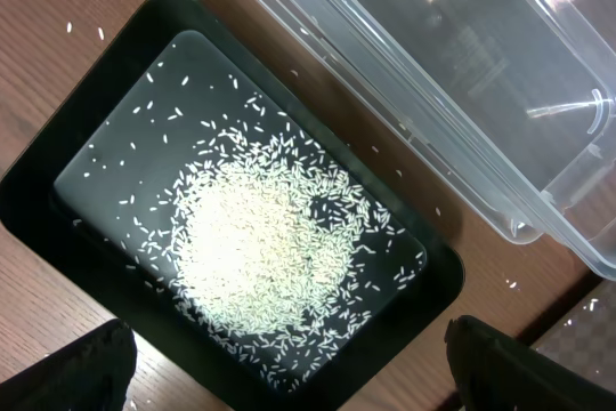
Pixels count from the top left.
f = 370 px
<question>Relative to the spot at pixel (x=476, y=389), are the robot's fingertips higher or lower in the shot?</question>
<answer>Higher.</answer>
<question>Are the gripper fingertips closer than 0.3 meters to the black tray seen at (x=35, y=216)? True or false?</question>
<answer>True.</answer>
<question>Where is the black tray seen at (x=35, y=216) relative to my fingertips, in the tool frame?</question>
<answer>Left: 0.177 meters, down: 0.048 meters, forward: 0.158 meters.</answer>
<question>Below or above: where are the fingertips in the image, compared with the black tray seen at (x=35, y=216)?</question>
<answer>Below.</answer>
